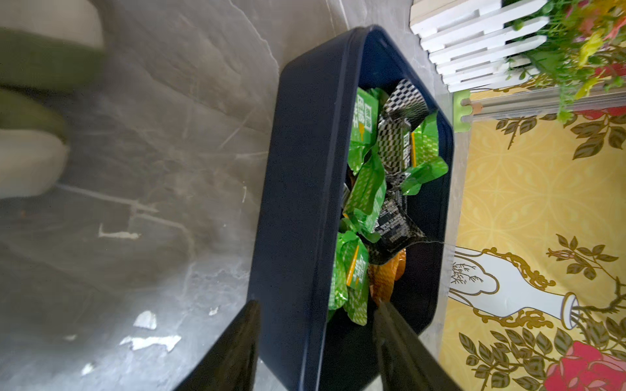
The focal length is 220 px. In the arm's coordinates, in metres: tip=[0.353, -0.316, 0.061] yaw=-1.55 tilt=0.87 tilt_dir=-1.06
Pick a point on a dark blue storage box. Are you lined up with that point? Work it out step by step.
Dark blue storage box: pixel (314, 353)
Spot straight below the gripper: (297, 302)
Offset right in the picture ≈ 0.001 m
Offset up in the picture ≈ -0.019 m
Picture right, in the arm's axes = (cos(yaw), sin(yaw)) = (cos(-1.55), sin(-1.55)) = (0.021, -1.000)
Picture up, in the arm's axes = (-sin(yaw), cos(yaw)) = (1.000, 0.021)
Move = offset right × picture right + offset up × picture up = 0.001 × (0.021, -1.000) + (-0.019) × (1.000, 0.021) = (-0.019, -0.001) m
New position = tip + move = (0.353, -0.316) + (-0.019, -0.001) = (0.334, -0.317) m
Distance to move = √((-0.019)² + (-0.001)²) = 0.019 m
Lined up (within 0.02 m)? 0.019 < 0.02, so yes
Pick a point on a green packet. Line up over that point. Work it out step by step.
Green packet: pixel (366, 105)
Spot straight below the gripper: (297, 302)
Offset right in the picture ≈ 0.074 m
Offset up in the picture ≈ 0.099 m
Picture right, in the arm's axes = (cos(yaw), sin(yaw)) = (cos(-1.55), sin(-1.55)) = (0.021, -1.000)
Picture up, in the arm's axes = (-sin(yaw), cos(yaw)) = (1.000, 0.021)
Move = offset right × picture right + offset up × picture up = 0.074 × (0.021, -1.000) + 0.099 × (1.000, 0.021) = (0.101, -0.072) m
New position = tip + move = (0.353, -0.316) + (0.101, -0.072) = (0.454, -0.388) m
Distance to move = √(0.101² + (-0.072)²) = 0.124 m
Lined up before moving (within 0.02 m)? 0.124 ≥ 0.02, so no
